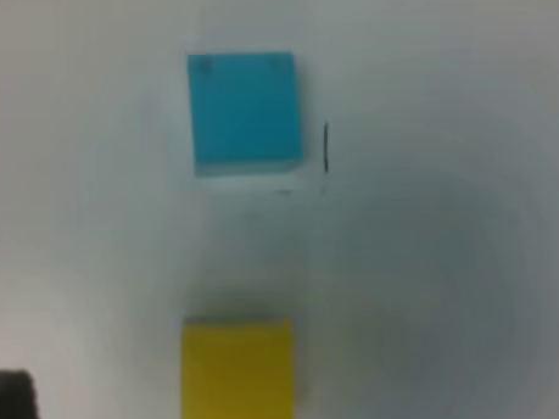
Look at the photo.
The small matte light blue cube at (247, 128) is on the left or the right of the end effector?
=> left
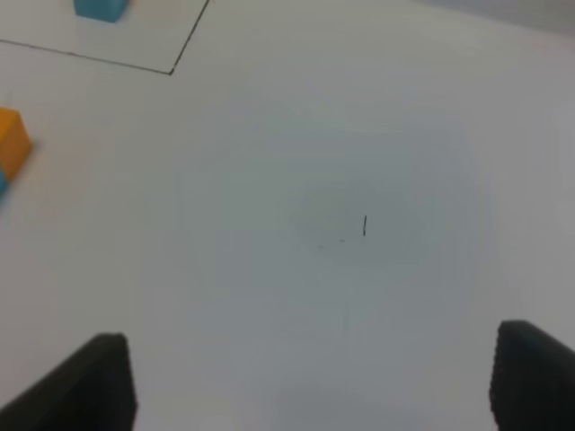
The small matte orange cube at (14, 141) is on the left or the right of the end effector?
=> left
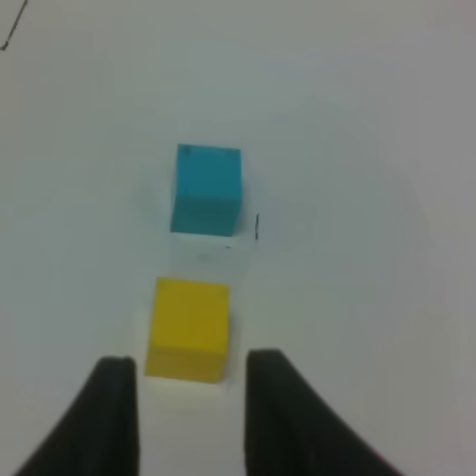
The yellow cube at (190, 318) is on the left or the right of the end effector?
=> right
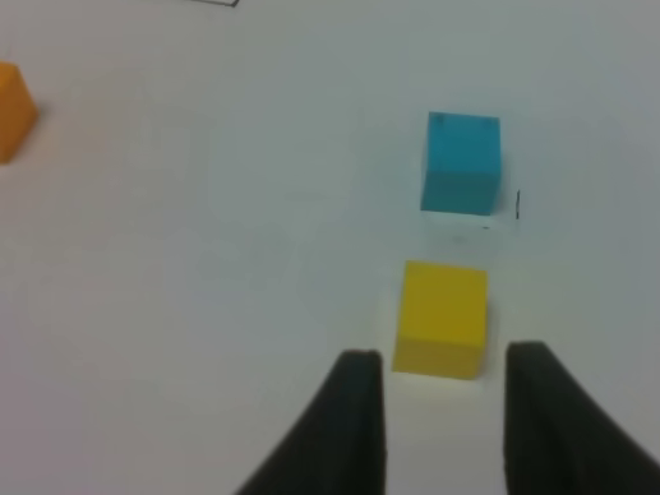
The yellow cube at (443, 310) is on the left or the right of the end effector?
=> right
